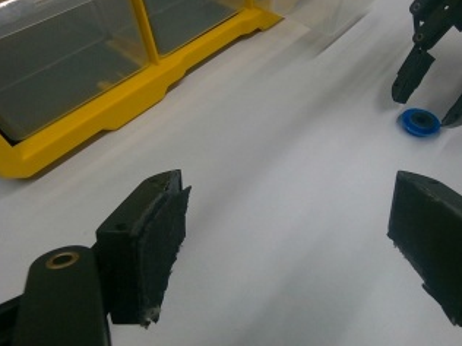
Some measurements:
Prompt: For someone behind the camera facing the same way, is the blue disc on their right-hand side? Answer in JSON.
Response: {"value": "yes"}

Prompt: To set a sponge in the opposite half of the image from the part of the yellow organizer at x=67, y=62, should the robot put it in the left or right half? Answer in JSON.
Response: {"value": "right"}

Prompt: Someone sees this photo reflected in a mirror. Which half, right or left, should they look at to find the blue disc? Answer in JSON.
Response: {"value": "left"}

